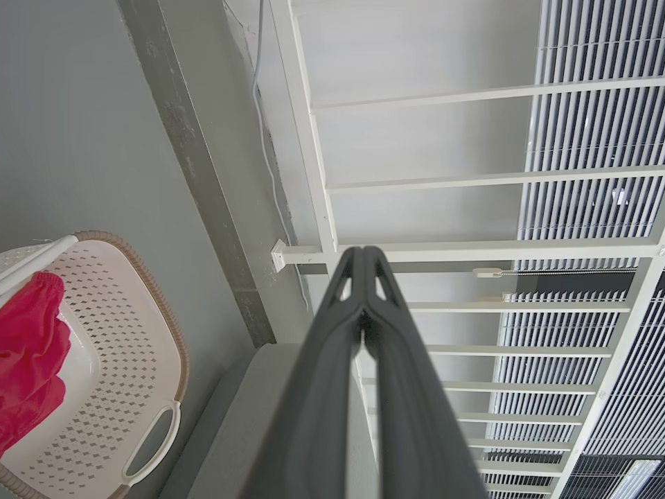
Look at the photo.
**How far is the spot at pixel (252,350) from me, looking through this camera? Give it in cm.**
100.8 cm

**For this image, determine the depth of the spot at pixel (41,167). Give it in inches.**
17.8 in

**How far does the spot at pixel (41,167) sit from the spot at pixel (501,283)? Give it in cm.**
120.4 cm

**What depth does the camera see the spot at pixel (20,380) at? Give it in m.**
0.322 m

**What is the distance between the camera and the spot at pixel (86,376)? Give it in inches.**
20.2 in

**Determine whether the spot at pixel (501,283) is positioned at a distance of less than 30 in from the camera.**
No

